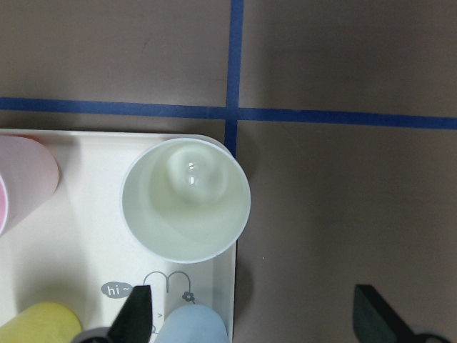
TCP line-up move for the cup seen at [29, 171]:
15.0 centimeters left, 5.1 centimeters up
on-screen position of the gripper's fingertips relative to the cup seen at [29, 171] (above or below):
below
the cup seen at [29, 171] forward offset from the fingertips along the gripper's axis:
7.0 centimeters
